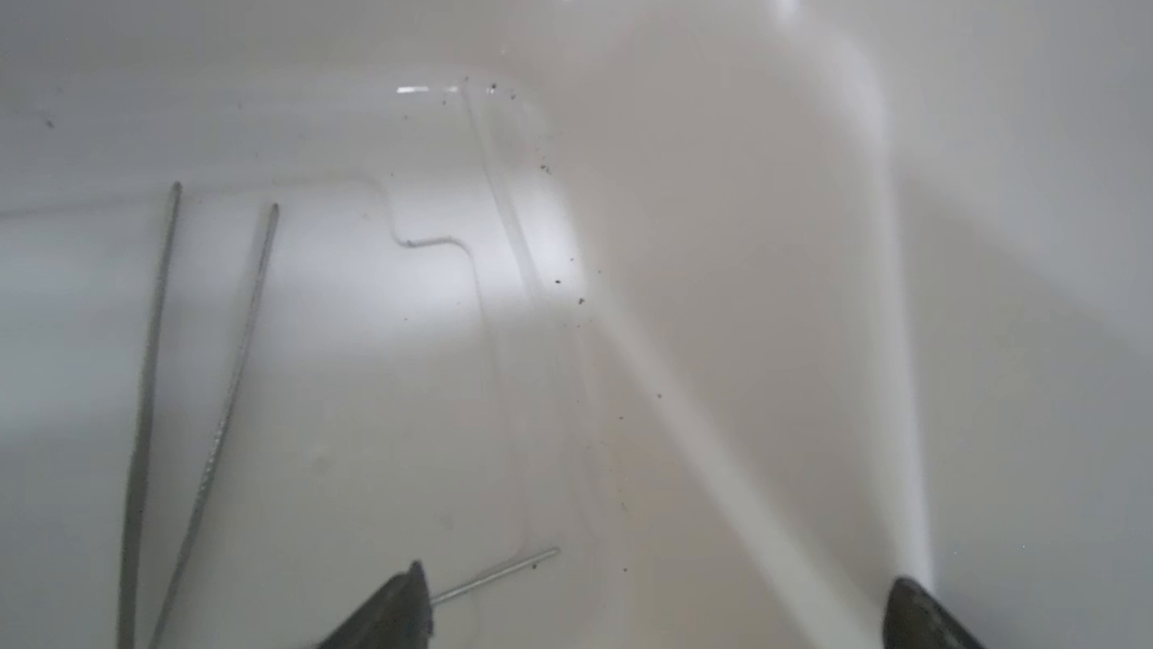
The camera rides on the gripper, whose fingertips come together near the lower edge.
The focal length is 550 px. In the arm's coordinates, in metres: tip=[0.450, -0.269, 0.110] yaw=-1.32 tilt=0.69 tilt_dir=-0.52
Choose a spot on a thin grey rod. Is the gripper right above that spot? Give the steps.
Thin grey rod: at (495, 573)
Going straight down, the gripper lands at: (506, 474)
Offset right in the picture: about -0.002 m
Offset up in the picture: about -0.029 m
Picture right, in the arm's axes = (cos(yaw), sin(yaw)) = (cos(-1.32), sin(-1.32)) = (0.248, -0.969)
Picture up, in the arm's axes = (-sin(yaw), cos(yaw)) = (0.969, 0.248)
Move = offset right * picture right + offset up * picture up = -0.002 * (0.248, -0.969) + (-0.029) * (0.969, 0.248) = (-0.029, -0.005) m
Goal = tip + move = (0.450, -0.269) + (-0.029, -0.005) = (0.421, -0.274) m
Length of the move = sqrt((-0.029)^2 + (-0.005)^2) = 0.029 m
Lined up (within 0.02 m)? 0.029 >= 0.02, so no
